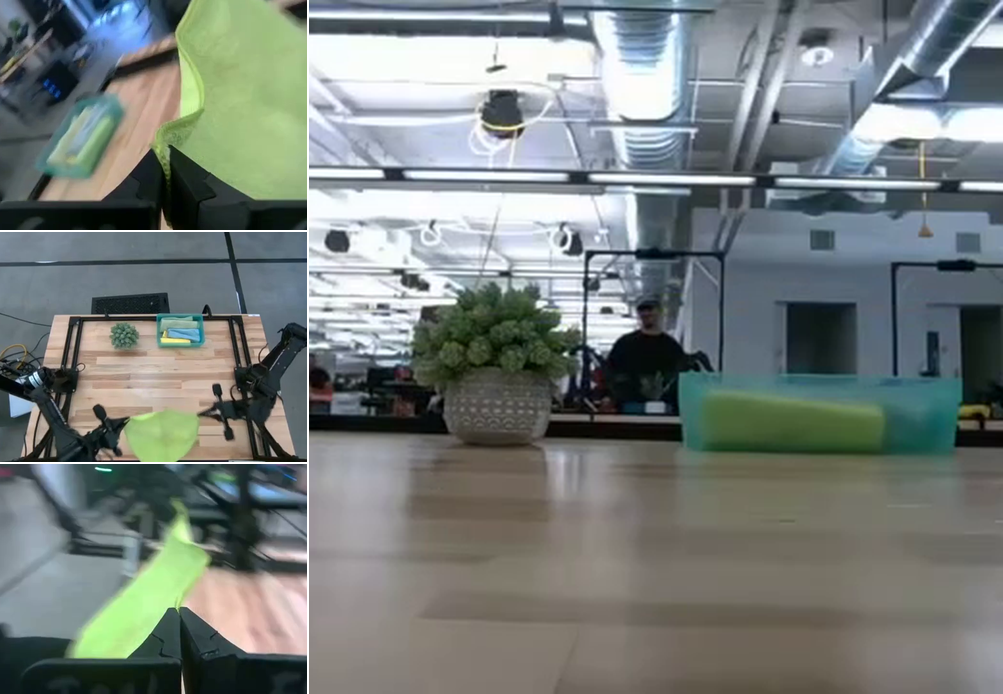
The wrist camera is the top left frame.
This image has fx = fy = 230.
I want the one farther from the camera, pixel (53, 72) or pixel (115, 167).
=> pixel (53, 72)
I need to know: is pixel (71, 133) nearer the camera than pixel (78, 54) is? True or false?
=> true
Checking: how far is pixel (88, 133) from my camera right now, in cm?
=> approximately 61 cm
